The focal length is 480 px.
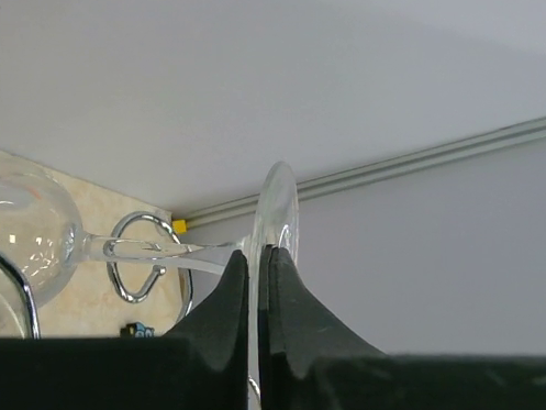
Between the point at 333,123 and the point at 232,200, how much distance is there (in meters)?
0.34

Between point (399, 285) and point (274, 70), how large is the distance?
0.51 meters

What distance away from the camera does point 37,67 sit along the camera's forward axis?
44.2cm

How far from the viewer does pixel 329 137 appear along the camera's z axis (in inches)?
28.65

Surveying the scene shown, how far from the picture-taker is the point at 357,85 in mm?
583

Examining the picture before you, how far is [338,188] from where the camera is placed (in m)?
0.93

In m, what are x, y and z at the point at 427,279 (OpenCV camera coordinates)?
(0.278, 0.134, 0.862)

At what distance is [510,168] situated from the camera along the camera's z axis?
0.85m

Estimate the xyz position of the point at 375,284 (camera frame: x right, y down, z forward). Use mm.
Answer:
(189, 146, 889)

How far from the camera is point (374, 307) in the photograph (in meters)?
0.88

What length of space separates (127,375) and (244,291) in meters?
0.07

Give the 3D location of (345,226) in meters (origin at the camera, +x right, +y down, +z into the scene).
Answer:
(0.140, 0.042, 0.927)

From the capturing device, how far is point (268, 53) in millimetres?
490

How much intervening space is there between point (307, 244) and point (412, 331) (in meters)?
0.25

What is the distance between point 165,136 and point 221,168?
15.5 cm

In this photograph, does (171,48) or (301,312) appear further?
(171,48)

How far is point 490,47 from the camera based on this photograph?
21.70 inches

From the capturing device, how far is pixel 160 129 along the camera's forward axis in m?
0.60

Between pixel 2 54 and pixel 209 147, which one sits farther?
pixel 209 147

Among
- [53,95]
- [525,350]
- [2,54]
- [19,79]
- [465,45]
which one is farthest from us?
[465,45]

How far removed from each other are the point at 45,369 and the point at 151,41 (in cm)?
44.6

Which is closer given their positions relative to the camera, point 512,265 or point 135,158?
point 135,158

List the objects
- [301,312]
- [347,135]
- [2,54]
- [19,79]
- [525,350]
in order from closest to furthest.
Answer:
[525,350] → [301,312] → [2,54] → [19,79] → [347,135]
